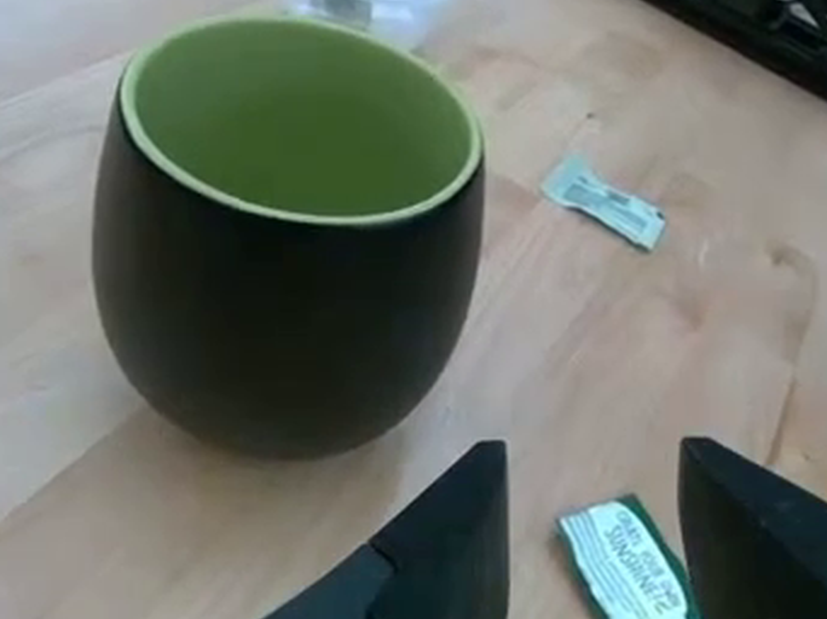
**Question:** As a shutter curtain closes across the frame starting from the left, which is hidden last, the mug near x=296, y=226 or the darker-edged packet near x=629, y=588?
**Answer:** The darker-edged packet.

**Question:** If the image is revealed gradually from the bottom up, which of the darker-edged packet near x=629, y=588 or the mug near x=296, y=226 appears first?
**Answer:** The darker-edged packet.

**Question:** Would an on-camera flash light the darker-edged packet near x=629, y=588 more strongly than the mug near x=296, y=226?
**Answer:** No.

